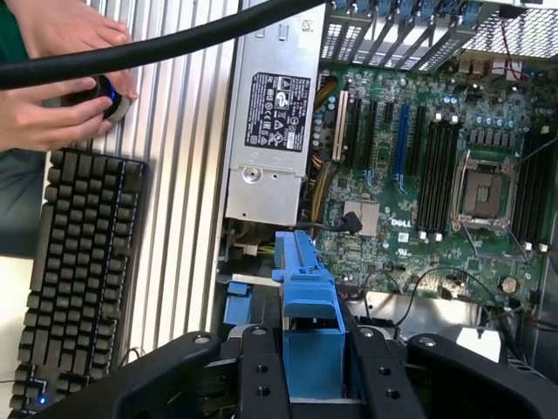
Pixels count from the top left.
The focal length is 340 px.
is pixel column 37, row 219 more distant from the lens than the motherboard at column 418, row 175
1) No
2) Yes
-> 2
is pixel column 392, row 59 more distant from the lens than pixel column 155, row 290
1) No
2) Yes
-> 1
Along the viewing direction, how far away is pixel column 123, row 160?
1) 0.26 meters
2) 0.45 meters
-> 2
